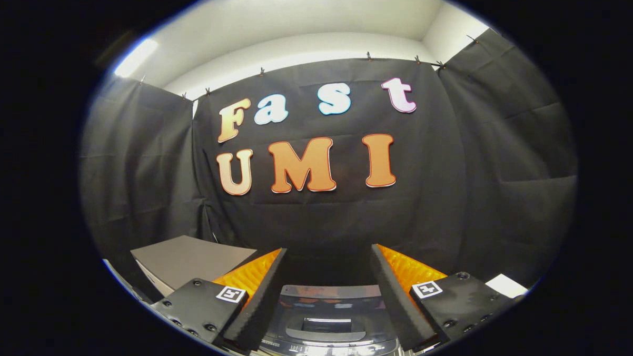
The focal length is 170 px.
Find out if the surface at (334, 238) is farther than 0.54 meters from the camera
Yes

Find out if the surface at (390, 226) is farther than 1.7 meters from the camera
No

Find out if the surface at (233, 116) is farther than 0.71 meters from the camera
Yes

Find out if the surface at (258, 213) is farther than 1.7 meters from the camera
No

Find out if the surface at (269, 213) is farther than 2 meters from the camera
No

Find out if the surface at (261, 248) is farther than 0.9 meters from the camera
Yes

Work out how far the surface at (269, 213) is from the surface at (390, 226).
0.727 meters

